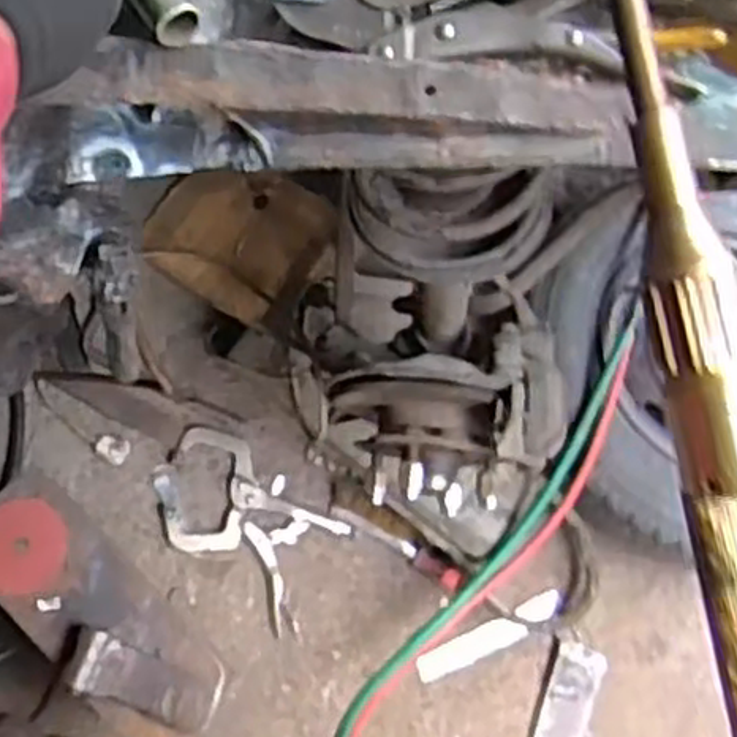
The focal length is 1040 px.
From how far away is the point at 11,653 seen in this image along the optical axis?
132.5cm

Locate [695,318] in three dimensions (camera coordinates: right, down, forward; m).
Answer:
(0.081, -0.013, 0.273)

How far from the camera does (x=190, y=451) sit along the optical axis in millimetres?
1433

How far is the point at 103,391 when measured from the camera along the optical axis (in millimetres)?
1418

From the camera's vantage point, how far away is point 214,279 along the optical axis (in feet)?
4.669

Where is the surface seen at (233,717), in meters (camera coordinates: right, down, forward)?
(-0.177, 0.440, 1.386)

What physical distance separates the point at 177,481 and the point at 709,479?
47.38 inches

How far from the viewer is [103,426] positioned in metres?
1.421

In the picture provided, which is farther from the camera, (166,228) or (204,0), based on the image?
(166,228)

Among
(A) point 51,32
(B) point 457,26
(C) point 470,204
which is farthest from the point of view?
(C) point 470,204

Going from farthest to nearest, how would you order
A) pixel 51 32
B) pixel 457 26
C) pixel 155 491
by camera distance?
pixel 155 491, pixel 457 26, pixel 51 32

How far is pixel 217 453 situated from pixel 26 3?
3.710 feet

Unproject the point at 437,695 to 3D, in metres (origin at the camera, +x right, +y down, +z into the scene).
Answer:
(0.084, 0.422, 1.449)

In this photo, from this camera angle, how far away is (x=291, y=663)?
1408 mm

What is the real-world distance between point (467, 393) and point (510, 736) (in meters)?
0.670

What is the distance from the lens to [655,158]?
0.273 meters

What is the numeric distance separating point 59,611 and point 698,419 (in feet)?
3.183

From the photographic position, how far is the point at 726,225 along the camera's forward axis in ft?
4.915

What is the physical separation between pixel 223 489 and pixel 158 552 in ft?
0.390

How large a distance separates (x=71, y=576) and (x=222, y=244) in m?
0.513

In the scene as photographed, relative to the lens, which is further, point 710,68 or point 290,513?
point 290,513

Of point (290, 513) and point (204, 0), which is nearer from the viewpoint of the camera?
point (204, 0)

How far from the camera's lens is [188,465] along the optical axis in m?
1.431
